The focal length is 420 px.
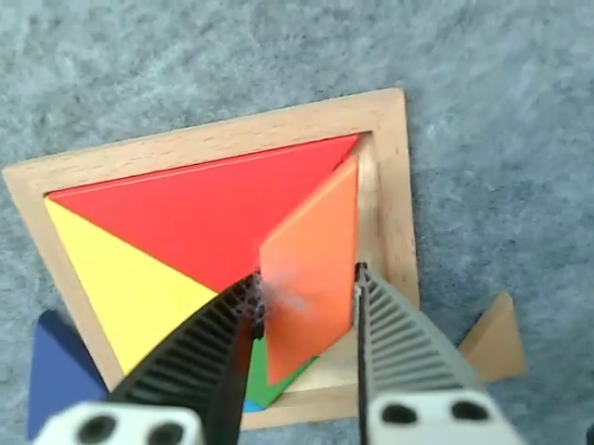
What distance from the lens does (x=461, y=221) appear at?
14.1 centimetres

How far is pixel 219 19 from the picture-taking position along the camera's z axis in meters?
0.12

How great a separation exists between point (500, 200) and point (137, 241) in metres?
0.12

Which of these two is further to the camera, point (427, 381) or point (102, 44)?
point (102, 44)

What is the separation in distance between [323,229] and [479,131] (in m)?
0.06

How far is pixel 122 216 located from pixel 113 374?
2.71 inches

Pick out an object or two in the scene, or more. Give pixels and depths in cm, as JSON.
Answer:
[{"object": "wooden tray", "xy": [390, 185], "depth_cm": 13.3}]

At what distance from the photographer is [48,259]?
14.5 cm

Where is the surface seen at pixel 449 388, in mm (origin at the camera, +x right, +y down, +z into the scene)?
(29, 31, 80)

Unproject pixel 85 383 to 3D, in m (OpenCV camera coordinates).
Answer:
(-0.085, 0.062, 0.166)

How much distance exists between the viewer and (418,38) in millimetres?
119

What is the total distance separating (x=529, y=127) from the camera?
12.9 centimetres

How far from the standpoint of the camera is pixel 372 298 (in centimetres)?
11.2

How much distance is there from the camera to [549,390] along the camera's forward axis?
170 millimetres

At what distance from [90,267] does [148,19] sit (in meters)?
0.08

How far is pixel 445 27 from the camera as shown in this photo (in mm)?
118

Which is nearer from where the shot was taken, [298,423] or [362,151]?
[362,151]

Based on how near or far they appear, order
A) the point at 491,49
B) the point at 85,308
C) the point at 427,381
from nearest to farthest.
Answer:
the point at 427,381
the point at 491,49
the point at 85,308
